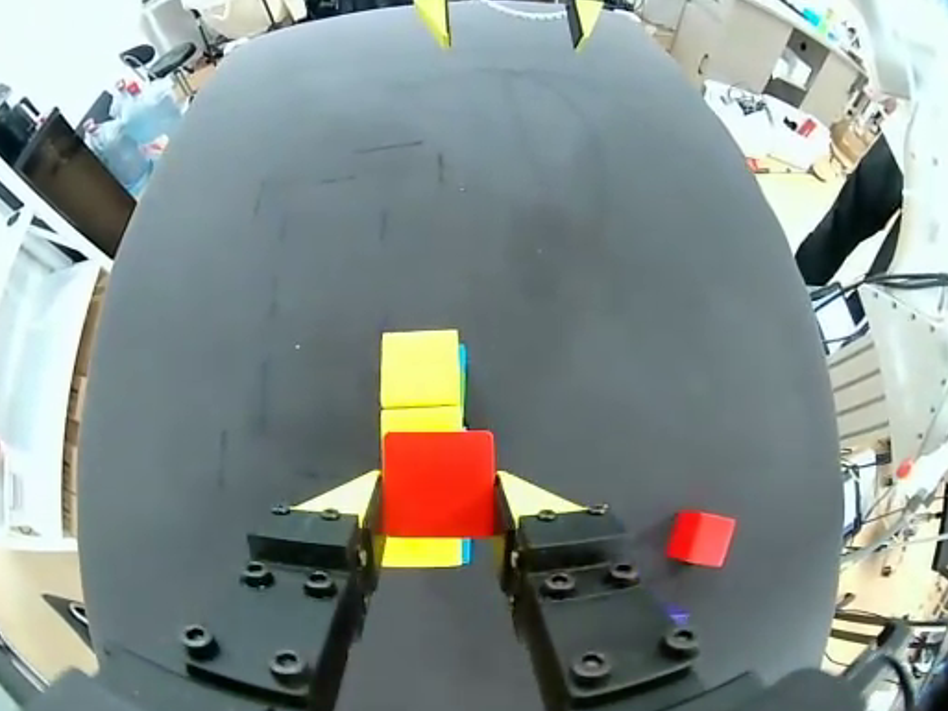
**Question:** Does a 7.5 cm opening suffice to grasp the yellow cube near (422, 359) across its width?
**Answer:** yep

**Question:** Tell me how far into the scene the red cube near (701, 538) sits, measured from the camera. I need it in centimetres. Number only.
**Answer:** 16.1

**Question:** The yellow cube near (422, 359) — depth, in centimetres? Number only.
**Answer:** 15.1

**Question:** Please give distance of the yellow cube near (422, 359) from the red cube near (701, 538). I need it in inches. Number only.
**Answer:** 7.5

